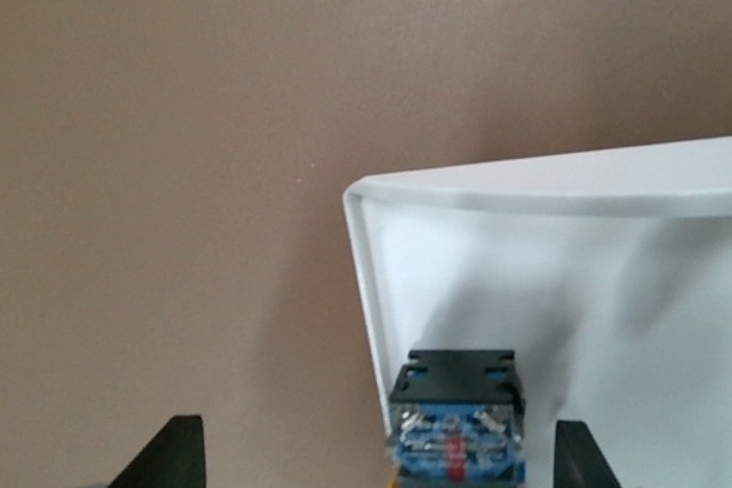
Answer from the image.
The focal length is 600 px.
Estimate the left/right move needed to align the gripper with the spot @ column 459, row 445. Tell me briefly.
I'd say 2.0 centimetres right.
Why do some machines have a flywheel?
A flywheel stores rotational energy and helps keep the machine's speed steady.
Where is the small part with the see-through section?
It is in the white tray, close to the tray's left side.
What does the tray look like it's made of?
The tray looks like it's made of smooth plastic.
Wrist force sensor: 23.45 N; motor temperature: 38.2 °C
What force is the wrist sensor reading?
The wrist sensor is reading 23.45 N.
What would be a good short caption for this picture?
Gripper above a small blue and black part
